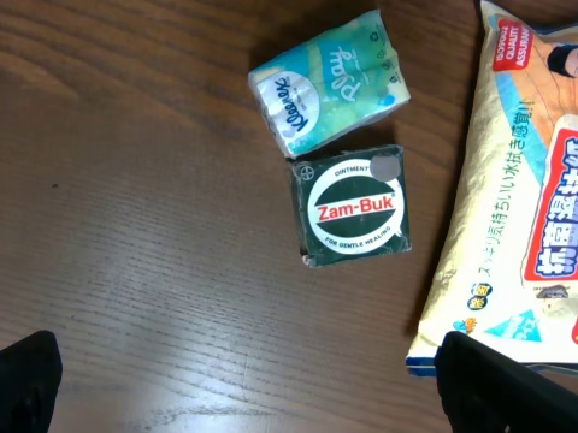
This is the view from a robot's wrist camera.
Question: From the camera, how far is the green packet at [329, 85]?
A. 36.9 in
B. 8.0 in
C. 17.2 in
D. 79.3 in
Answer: B

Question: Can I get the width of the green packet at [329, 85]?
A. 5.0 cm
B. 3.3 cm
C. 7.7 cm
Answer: A

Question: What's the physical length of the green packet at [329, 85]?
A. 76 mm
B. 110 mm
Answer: A

